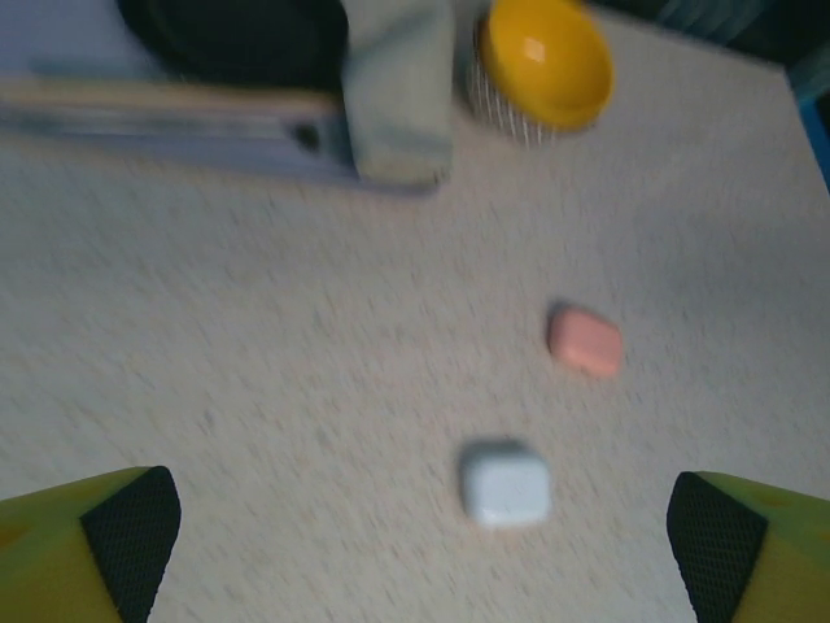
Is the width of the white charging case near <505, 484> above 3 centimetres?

Yep.

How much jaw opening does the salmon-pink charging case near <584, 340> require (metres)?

~0.062 metres.

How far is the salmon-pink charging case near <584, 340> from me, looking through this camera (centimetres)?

~37.0 centimetres.

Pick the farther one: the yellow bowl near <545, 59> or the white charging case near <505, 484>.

The yellow bowl.

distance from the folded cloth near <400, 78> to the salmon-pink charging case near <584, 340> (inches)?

~8.9 inches.

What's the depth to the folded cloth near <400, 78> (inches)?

~13.7 inches.

